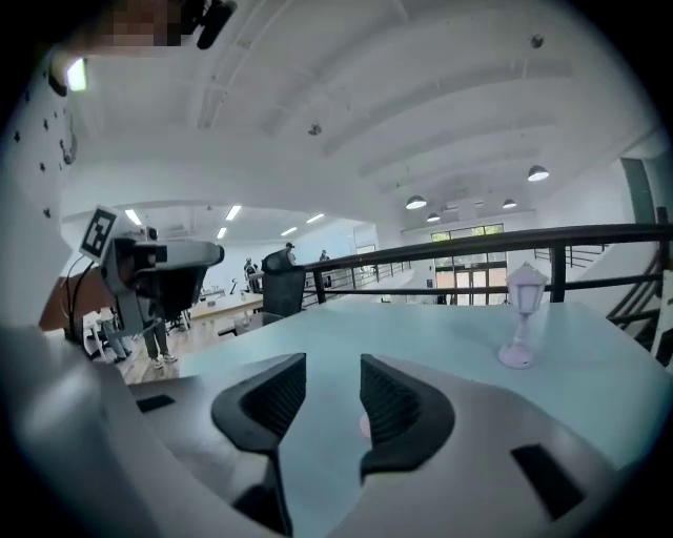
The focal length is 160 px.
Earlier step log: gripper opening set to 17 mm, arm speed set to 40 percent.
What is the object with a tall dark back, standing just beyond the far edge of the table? It is an office chair.
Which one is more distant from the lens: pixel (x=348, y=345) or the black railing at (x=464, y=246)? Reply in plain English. Looking at pixel (x=348, y=345) and the black railing at (x=464, y=246), the one further back is the black railing at (x=464, y=246).
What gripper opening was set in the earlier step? 17 mm
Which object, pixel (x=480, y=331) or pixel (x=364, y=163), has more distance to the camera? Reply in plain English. Ranking pixel (x=480, y=331) and pixel (x=364, y=163) by depth, the farther comes out as pixel (x=364, y=163).
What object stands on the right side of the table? A small lamppost-style lantern
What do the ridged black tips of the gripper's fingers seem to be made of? They seem to be made of rubber or a similar soft plastic.
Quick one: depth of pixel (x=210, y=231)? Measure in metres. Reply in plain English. Along the camera's viewing axis, pixel (x=210, y=231) is 5.26 metres out.
